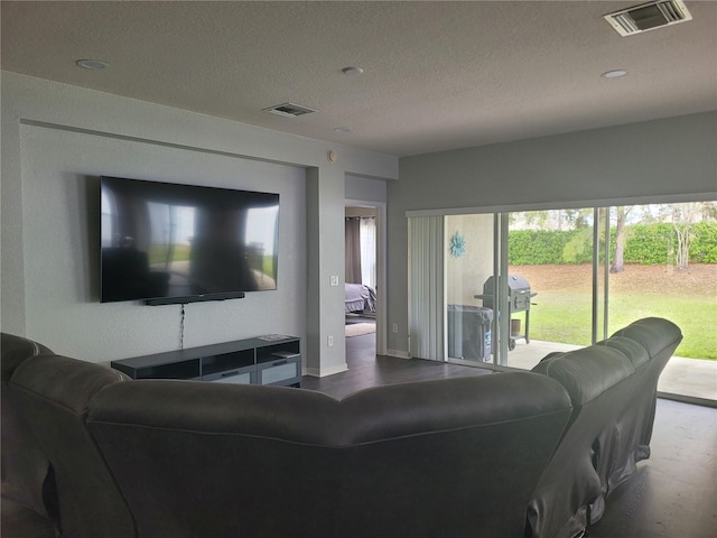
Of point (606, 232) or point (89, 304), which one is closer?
point (89, 304)

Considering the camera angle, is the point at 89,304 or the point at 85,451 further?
the point at 89,304

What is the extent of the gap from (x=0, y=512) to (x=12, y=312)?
4.42 ft

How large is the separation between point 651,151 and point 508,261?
1.77 metres

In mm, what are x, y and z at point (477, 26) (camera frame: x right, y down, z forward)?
(633, -1286, 2740)

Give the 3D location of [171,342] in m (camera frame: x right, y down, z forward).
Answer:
(-1.64, 0.64, 4.54)

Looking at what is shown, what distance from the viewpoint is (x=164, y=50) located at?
3.07 m

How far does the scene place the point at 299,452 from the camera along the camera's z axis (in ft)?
4.84

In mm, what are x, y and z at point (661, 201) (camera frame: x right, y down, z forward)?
(2768, -619, 4719)

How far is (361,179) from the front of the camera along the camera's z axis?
649 cm

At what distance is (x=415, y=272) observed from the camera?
662 cm

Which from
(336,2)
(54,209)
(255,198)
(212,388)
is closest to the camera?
(212,388)

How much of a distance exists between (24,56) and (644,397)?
4.23 meters

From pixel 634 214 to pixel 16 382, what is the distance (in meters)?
5.06

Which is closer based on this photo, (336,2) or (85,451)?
(85,451)

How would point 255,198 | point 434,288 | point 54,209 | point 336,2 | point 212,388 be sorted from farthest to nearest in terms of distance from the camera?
point 434,288 → point 255,198 → point 54,209 → point 336,2 → point 212,388

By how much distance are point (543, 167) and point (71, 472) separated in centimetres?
497

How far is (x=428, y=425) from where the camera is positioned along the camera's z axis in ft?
4.89

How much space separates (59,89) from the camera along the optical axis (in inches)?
143

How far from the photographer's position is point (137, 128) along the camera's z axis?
160 inches

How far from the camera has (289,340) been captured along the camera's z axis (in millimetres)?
5066

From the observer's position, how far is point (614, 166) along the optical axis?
4.98 m

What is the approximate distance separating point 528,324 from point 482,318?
1.77 feet
